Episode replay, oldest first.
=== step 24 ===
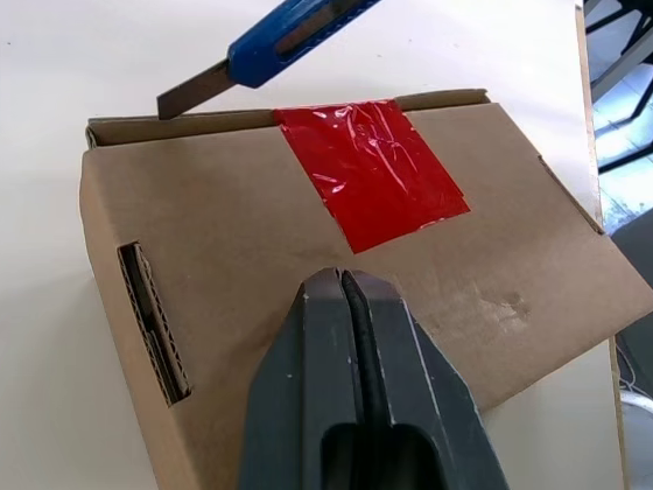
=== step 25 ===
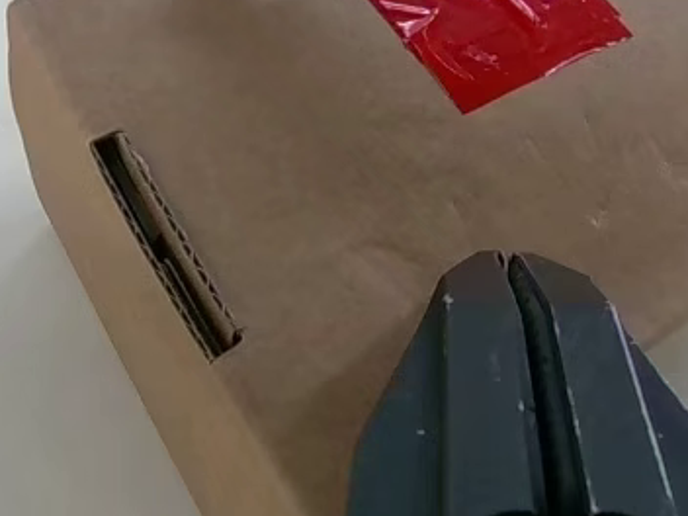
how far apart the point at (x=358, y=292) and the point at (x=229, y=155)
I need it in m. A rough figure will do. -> ~0.03 meters
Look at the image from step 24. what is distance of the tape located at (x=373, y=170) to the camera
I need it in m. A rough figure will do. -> ~0.13 meters
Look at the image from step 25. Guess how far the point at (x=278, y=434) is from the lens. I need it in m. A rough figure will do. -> ~0.09 meters
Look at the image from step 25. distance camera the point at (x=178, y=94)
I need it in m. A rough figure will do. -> ~0.11 meters
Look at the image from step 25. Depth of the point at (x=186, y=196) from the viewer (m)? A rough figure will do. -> ~0.10 meters
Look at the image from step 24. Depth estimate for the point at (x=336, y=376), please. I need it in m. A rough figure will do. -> ~0.06 meters
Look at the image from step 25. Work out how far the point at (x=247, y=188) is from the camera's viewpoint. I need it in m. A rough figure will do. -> ~0.10 meters
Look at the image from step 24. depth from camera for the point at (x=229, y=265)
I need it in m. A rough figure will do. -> ~0.10 meters
